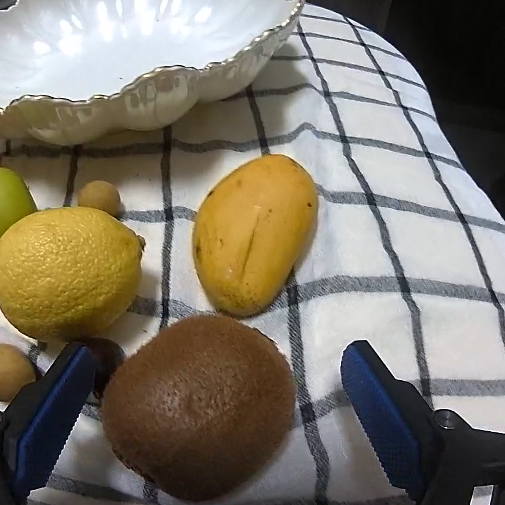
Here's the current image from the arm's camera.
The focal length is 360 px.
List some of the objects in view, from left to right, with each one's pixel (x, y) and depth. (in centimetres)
1. small tan longan: [102, 195], 17.7 cm
2. brown kiwi fruit: [203, 405], 9.3 cm
3. yellow mango: [249, 231], 14.6 cm

